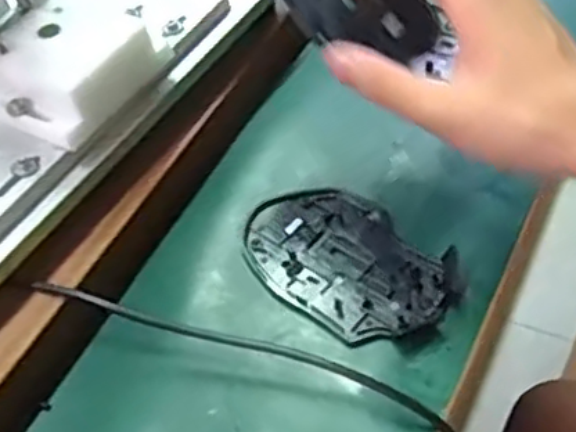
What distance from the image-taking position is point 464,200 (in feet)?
1.474

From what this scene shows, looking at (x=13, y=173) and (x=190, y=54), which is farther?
(x=190, y=54)

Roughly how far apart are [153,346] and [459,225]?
0.170m

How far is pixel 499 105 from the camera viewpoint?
0.349 meters

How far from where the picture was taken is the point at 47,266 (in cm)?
40.8

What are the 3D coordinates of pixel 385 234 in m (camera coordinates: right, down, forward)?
(0.052, 0.010, 0.432)

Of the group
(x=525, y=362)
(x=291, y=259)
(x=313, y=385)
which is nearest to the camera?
(x=313, y=385)

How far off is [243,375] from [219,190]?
12.4 centimetres

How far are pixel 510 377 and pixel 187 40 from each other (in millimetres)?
939

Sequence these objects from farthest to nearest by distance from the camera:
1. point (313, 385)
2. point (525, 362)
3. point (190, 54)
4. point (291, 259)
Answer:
point (525, 362), point (190, 54), point (291, 259), point (313, 385)

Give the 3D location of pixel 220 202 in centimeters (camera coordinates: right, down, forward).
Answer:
(-3.7, -0.7, 46.6)

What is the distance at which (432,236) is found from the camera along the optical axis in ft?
1.407

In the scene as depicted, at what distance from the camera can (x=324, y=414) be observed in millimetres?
375

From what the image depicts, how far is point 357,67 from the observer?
1.251 feet

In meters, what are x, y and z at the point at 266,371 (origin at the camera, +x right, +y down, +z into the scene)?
(-0.010, 0.074, 0.391)

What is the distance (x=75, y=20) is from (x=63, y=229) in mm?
110

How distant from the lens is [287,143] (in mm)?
493

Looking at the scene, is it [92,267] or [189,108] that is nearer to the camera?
[92,267]

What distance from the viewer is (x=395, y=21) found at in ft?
1.355

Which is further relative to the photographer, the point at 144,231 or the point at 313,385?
the point at 144,231

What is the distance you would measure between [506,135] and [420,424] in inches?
5.30

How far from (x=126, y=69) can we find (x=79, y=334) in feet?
0.439

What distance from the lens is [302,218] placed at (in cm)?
44.6
